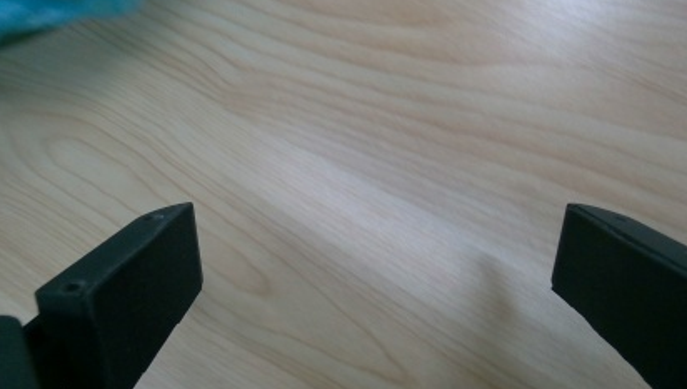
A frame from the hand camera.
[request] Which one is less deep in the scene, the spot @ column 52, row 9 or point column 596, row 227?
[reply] I'd say point column 596, row 227.
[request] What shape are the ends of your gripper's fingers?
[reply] They are blocky, with flat faces and angular corners.
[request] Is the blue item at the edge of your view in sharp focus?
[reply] No, it looks blurry.
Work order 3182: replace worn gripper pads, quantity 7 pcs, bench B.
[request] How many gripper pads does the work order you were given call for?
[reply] 7 pcs
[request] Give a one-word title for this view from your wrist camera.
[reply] Tabletop
